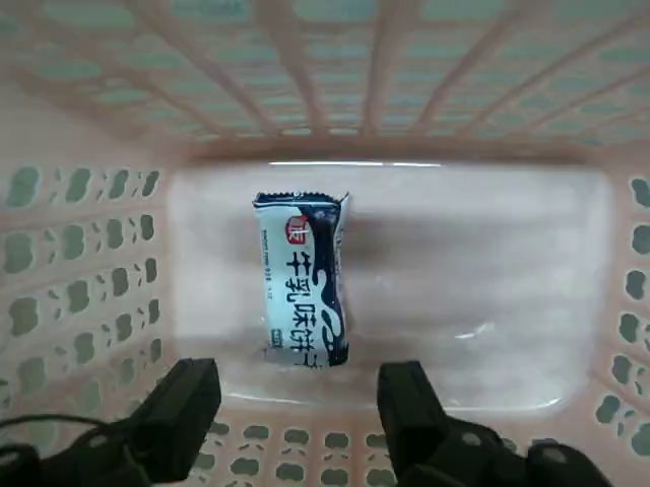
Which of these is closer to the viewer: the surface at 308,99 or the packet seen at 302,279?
the surface at 308,99
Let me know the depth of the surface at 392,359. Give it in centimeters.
22.3 cm
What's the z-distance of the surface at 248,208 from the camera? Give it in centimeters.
21.3 cm
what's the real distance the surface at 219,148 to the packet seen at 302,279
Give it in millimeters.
79 mm
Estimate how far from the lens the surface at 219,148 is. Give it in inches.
7.9 in
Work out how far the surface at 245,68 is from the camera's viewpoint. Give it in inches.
4.0 in
